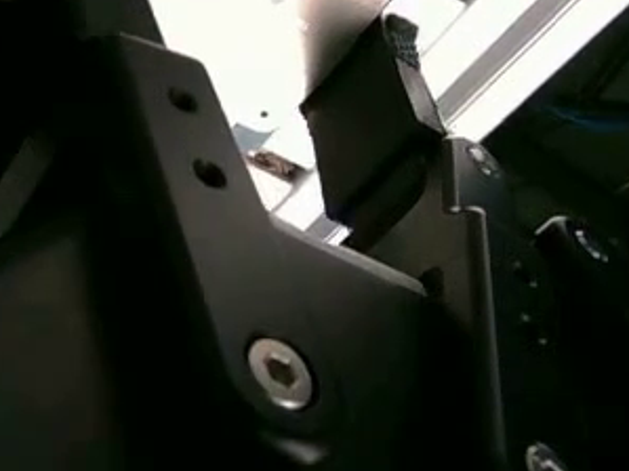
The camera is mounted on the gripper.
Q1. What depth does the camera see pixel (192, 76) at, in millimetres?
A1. Approximately 95 millimetres

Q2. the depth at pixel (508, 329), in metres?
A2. Approximately 0.097 metres

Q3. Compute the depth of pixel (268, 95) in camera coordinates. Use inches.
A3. Approximately 6.4 inches

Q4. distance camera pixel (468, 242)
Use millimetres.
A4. Approximately 109 millimetres

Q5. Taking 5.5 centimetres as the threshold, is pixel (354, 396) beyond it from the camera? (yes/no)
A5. Yes

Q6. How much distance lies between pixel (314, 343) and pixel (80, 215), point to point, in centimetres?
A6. Approximately 2.7 centimetres

